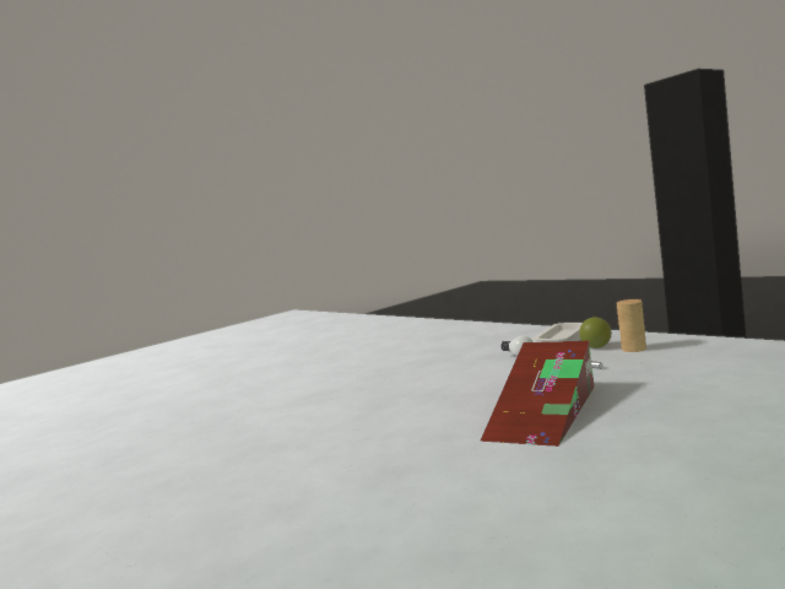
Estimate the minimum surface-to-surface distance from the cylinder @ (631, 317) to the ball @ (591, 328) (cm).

1.4 centimeters

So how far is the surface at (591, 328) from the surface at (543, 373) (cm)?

19.0 centimeters

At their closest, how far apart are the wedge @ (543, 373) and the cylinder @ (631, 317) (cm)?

12.9 centimeters

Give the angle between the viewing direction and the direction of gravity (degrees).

82 deg

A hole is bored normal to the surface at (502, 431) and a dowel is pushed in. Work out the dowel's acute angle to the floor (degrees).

71 deg

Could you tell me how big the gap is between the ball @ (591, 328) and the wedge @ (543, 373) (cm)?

13.3 centimeters

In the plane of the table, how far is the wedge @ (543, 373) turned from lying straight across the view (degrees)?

60 deg

